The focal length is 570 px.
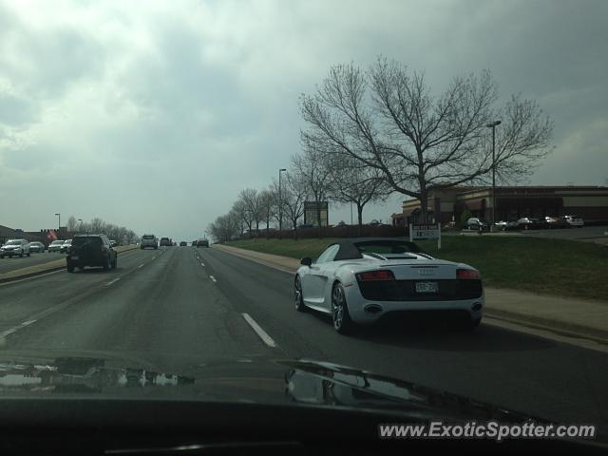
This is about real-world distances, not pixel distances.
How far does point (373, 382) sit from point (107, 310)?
975 cm

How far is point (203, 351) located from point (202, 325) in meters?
2.64

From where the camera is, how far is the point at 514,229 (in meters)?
59.6

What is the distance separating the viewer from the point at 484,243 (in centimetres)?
2641

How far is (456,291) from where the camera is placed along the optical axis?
334 inches

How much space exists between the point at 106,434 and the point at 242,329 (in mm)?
7090

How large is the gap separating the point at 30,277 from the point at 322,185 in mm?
27709

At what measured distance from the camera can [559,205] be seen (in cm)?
7594

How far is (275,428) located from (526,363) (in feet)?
16.8

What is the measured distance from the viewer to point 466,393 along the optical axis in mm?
5441

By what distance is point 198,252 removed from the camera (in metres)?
62.8

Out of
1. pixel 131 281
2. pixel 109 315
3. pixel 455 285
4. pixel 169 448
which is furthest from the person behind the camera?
pixel 131 281

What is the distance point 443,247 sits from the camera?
26875 mm

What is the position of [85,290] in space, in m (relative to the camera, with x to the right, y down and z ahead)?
(-6.70, 1.90, 17.44)

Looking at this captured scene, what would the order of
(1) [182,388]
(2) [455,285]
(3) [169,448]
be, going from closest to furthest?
(3) [169,448]
(1) [182,388]
(2) [455,285]

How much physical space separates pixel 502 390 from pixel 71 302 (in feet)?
37.0

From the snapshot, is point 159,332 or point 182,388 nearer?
point 182,388

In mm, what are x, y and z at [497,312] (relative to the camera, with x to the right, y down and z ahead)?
(3789, 1648, 11164)

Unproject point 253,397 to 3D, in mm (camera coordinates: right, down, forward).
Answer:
(-269, 897, 3014)

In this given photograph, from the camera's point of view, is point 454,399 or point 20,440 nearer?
point 20,440

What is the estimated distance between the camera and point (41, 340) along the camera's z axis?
8461 mm

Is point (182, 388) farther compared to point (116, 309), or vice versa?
point (116, 309)

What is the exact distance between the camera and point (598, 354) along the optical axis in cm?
734
